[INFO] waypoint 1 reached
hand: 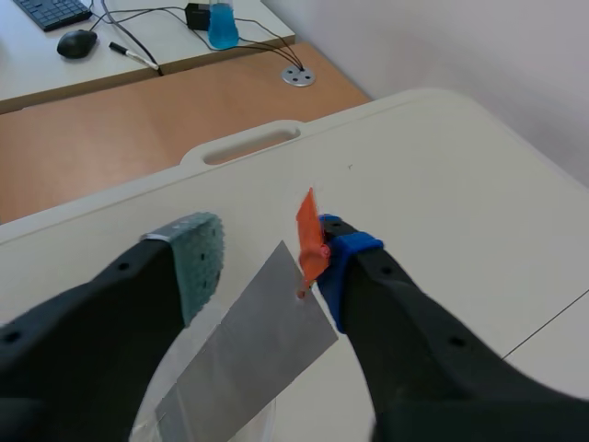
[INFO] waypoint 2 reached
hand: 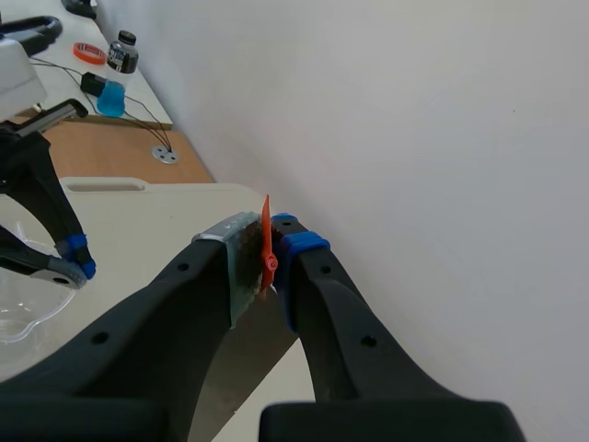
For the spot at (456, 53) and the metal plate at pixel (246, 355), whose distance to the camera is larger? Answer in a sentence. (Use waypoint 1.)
The spot at (456, 53) is the farther one.
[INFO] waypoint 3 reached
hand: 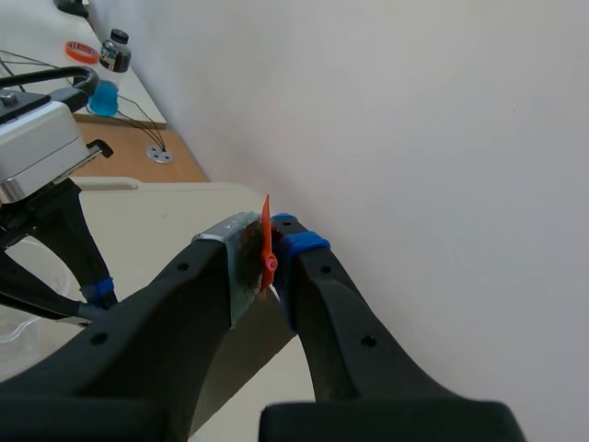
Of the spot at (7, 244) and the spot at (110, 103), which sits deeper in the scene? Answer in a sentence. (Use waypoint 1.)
The spot at (110, 103) is deeper.
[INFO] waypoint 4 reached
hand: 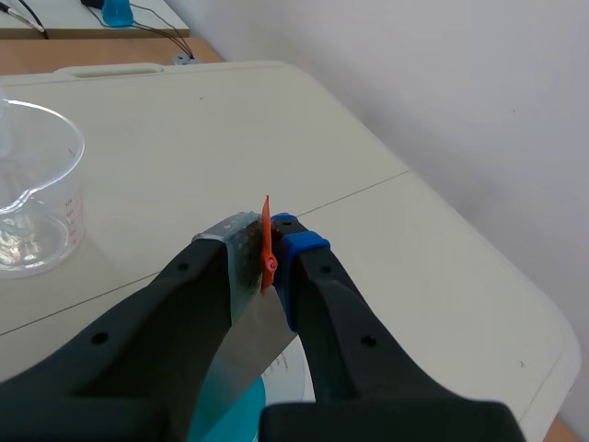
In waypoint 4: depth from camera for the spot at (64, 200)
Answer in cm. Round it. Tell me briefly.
Looks like 22cm.
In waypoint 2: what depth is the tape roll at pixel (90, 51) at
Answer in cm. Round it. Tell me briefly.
Depth: 113cm.
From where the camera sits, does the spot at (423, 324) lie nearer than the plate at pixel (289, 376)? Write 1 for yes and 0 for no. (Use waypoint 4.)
0
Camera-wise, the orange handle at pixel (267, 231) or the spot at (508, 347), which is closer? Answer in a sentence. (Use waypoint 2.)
The orange handle at pixel (267, 231) sits closer.
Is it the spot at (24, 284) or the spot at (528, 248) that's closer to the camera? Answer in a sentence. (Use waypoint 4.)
That would be the spot at (24, 284).
